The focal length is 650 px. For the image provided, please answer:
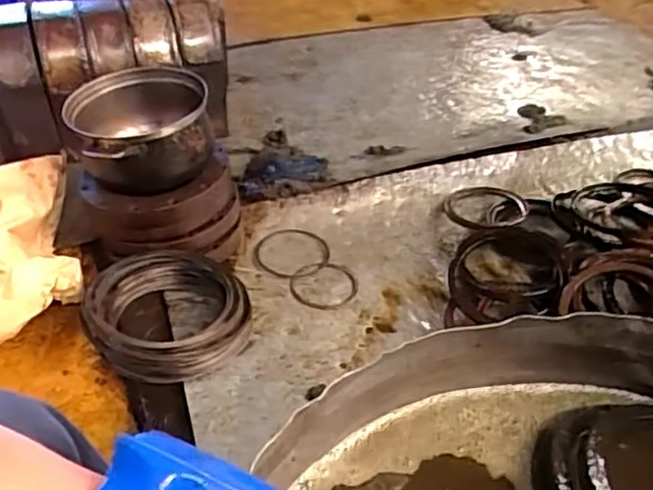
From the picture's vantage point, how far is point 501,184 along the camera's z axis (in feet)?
3.869

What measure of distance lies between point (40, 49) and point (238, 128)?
1.298ft

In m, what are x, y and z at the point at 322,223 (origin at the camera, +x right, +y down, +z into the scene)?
(-0.007, -0.037, 1.102)

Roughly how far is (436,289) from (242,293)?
1.027ft

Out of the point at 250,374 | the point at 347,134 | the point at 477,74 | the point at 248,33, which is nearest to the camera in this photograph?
the point at 250,374

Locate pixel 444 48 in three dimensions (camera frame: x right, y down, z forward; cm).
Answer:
(28.5, -47.6, 155.8)

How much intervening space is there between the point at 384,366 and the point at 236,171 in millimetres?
781

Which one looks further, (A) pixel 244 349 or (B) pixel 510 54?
(B) pixel 510 54

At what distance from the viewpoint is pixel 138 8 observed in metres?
1.171

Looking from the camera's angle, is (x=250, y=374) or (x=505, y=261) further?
(x=505, y=261)

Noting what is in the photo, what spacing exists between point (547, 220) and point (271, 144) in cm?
54.3

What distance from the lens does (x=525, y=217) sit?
3.639 ft

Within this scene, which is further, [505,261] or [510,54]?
[510,54]

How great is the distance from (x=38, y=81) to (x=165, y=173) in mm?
445

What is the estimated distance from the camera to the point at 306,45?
156.7 cm

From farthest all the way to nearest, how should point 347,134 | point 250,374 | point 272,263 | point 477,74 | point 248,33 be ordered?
point 248,33 > point 477,74 > point 347,134 > point 272,263 > point 250,374

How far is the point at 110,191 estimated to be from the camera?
0.954 metres

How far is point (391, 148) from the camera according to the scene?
4.230 ft

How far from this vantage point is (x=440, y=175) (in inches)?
45.89

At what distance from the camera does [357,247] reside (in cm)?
109.2

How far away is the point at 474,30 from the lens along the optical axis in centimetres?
164.5

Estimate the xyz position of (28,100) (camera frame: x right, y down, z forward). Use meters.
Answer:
(-0.546, -0.265, 1.193)

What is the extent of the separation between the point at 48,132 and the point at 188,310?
1.648 ft
